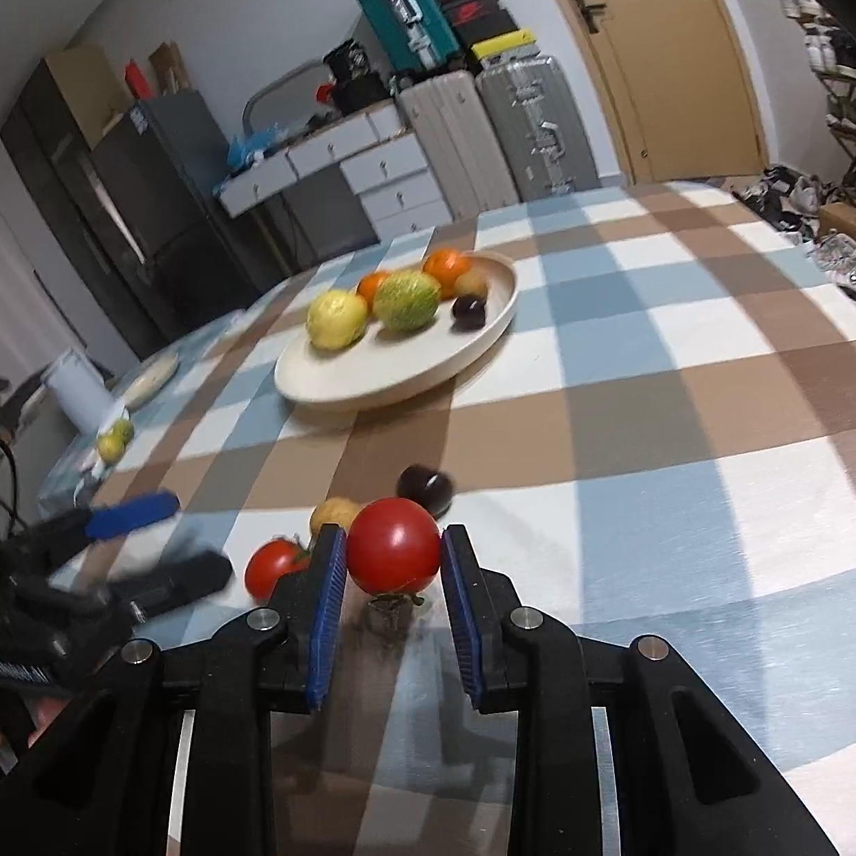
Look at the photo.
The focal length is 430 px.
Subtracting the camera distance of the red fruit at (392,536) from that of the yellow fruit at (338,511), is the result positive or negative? positive
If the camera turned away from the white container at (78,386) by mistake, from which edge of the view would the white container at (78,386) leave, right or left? left
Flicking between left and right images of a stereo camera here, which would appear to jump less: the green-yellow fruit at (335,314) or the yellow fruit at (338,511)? the green-yellow fruit
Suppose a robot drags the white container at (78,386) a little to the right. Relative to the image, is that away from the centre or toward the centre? toward the centre
